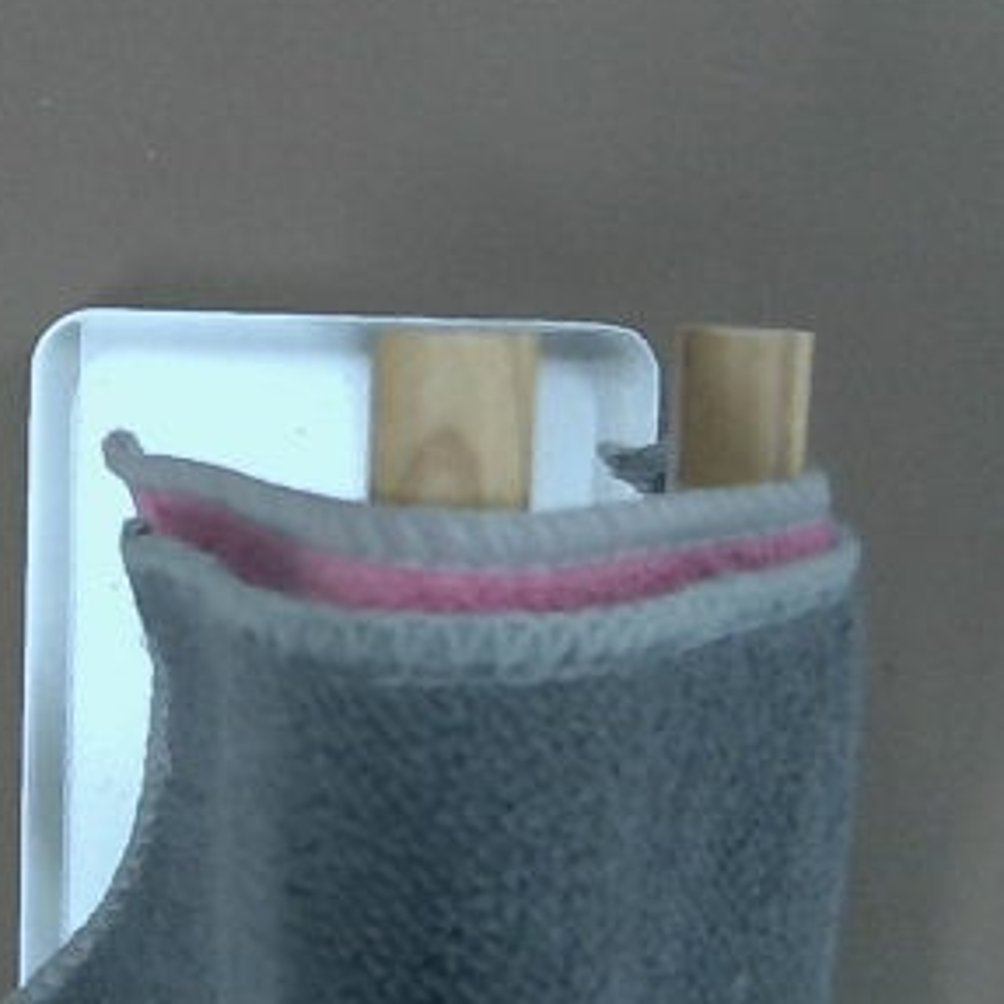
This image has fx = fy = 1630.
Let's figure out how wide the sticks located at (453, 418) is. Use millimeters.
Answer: 14 mm
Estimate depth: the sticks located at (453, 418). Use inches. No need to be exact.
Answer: 6 in
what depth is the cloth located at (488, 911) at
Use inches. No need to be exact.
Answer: 5 in
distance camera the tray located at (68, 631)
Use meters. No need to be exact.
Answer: 0.27 m
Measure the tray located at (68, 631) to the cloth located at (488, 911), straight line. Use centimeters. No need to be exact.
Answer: 14 cm
